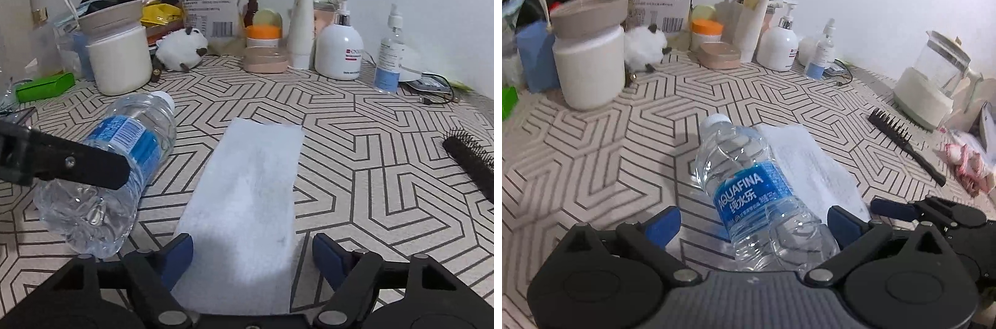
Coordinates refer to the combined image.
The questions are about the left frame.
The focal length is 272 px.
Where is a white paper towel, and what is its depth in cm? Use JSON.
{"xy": [250, 179], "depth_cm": 20.6}
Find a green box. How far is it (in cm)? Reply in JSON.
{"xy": [44, 87], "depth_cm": 38.1}
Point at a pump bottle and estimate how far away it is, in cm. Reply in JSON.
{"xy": [338, 48], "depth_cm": 35.5}
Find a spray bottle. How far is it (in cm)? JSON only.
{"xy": [388, 52], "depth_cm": 31.6}
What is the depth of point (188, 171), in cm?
21.5
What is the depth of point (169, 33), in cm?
39.5
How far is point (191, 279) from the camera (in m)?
0.141
